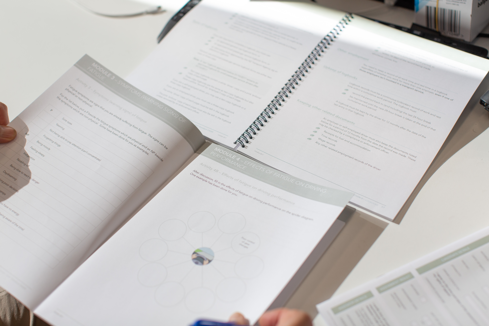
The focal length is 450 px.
Could you figure out which of the spiral wire binding and the green highlighted text box at (352,302) is farther away?
A) the spiral wire binding
B) the green highlighted text box
Answer: A)
Could you figure out which of the empty circle on diagram at (199,299) and the grey header banner at (277,177) is farther away?
A) the empty circle on diagram
B) the grey header banner
Answer: B)
Could you figure out which of the surface at (362,6) and the surface at (278,216) is farther away?
A) the surface at (278,216)
B) the surface at (362,6)
Answer: B)
Could you figure out which of the surface at (199,52) and the surface at (419,249) is farther away?
A) the surface at (419,249)
B) the surface at (199,52)
Answer: B)
Depth estimate for the barcode label, please.
A) 38 cm
B) 69 cm
Answer: B)
How far would I have to move to get from the green highlighted text box at (352,302) to the surface at (362,6) in a straight line?
A) 83 cm
B) 53 cm
C) 34 cm
D) 22 cm
Answer: B)
